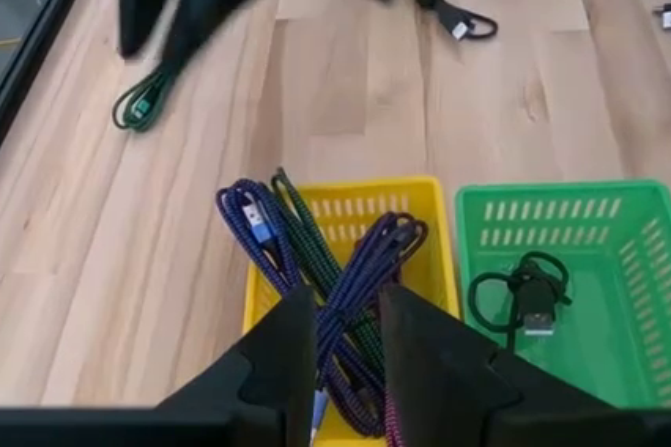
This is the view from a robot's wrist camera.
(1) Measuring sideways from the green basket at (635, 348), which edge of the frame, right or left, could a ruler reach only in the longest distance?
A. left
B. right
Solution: A
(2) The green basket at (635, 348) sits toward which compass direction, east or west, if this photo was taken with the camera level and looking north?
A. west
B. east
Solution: B
